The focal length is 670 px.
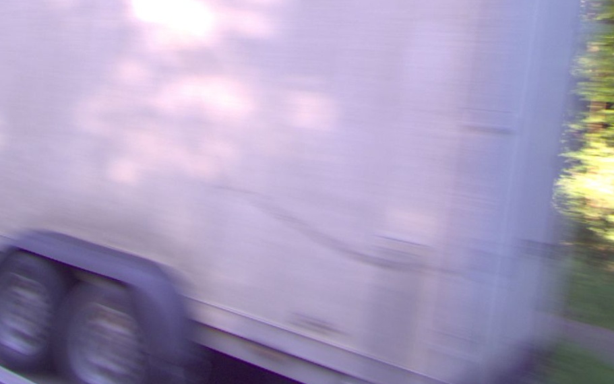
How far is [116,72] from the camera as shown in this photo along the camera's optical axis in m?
3.91

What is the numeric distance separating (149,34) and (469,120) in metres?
1.97

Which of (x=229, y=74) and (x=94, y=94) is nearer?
(x=229, y=74)

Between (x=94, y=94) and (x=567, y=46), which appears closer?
(x=567, y=46)

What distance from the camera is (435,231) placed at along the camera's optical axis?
9.21 ft

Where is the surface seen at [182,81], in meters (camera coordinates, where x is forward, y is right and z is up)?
(3.62, -0.68, 0.58)

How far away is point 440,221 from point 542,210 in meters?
1.08

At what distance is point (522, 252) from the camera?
10.9 feet

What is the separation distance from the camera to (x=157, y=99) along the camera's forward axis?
12.2 feet

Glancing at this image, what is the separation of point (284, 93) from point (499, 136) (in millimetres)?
1114

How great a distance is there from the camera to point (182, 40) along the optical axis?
3.68m

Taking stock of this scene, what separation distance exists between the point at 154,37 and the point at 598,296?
6291 mm

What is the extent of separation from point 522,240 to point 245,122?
1.51 m

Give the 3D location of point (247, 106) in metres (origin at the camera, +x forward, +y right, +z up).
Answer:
(3.38, -0.30, 0.43)

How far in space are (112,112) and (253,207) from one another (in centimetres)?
115

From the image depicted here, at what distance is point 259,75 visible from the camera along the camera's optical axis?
335cm

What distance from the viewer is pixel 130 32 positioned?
12.7ft

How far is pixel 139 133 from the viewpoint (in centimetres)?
377

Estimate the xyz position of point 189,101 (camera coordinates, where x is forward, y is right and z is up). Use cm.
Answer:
(358, -63, 47)

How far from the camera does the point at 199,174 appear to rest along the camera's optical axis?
3.52 meters
